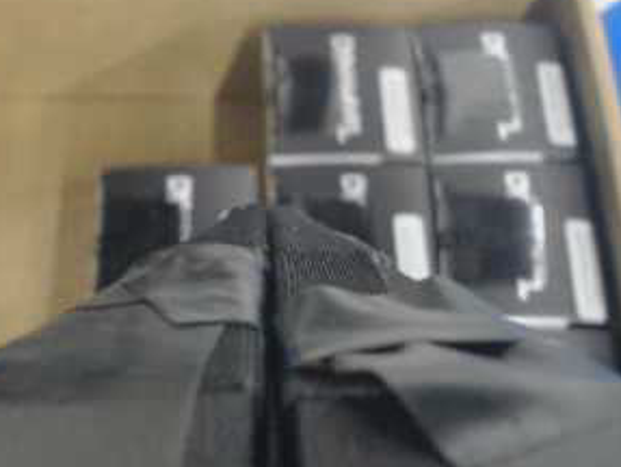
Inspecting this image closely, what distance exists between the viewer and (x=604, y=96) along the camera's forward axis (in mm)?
375

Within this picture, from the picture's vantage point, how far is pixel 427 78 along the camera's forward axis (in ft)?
1.318

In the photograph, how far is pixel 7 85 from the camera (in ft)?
1.410

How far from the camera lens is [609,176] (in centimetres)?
36.7

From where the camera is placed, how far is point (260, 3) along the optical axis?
0.412 m

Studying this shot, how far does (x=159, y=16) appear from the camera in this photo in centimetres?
41.3

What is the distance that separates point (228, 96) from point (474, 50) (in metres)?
0.081

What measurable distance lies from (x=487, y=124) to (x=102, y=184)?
110 mm

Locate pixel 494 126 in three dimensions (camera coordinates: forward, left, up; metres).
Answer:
(0.390, -0.052, 0.030)

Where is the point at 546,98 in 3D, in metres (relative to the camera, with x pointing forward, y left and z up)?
(0.395, -0.068, 0.039)

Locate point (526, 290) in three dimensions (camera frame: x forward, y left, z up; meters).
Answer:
(0.356, -0.056, -0.015)

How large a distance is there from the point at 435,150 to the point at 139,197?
8.4cm

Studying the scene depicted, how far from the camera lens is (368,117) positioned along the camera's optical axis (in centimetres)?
39.1

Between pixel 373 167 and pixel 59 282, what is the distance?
9.4 cm

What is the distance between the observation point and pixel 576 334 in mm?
350

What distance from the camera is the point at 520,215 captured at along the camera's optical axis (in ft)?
1.211
